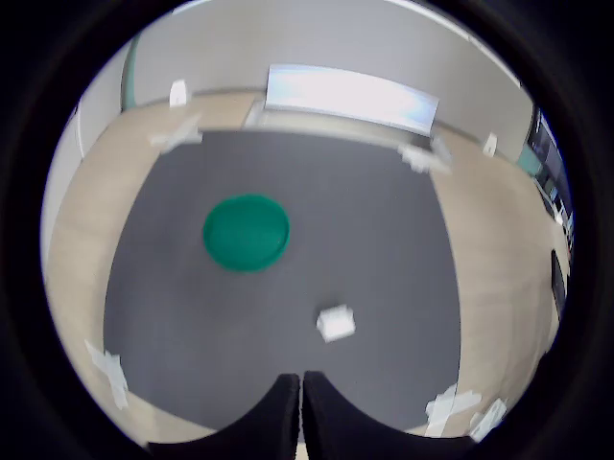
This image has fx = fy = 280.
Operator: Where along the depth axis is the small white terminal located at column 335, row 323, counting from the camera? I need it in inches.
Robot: 8.3
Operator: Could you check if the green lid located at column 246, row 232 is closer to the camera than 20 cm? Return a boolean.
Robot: False
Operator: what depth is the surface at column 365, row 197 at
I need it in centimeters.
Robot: 30.6
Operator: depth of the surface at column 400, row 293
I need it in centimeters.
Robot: 24.8
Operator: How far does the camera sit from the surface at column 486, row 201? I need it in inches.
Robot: 13.9
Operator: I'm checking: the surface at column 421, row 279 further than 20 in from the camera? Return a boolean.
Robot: False
